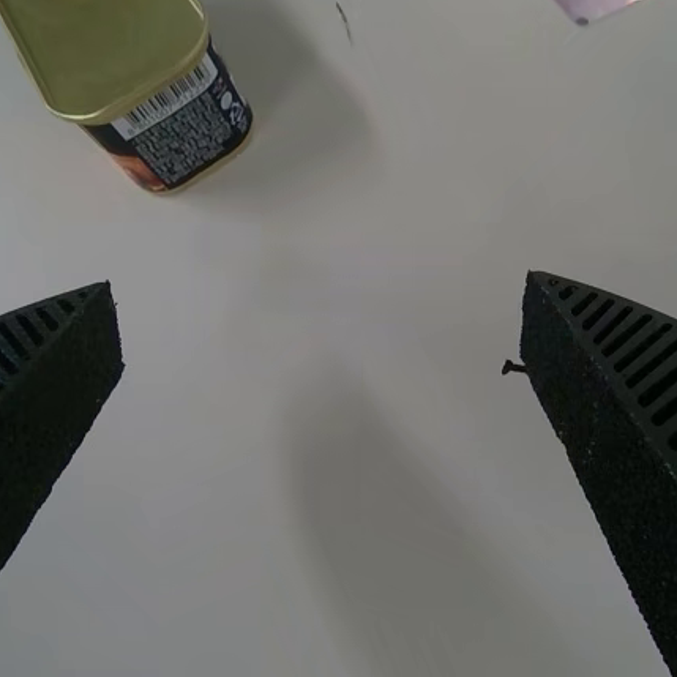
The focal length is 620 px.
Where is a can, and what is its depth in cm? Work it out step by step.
Location: (100, 22)
Edges: (38, 90), (198, 1)
Size in pixels = √((198 − 38)² + (90 − 1)²) = 183 px
Real size ≈ 5.7 cm
Distance from the camera = focal length × real size / size in pixels = 620 × 5.7 / 183 = 19.3 cm
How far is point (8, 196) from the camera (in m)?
0.244
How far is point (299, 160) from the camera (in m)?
0.224
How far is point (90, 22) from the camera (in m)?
0.200
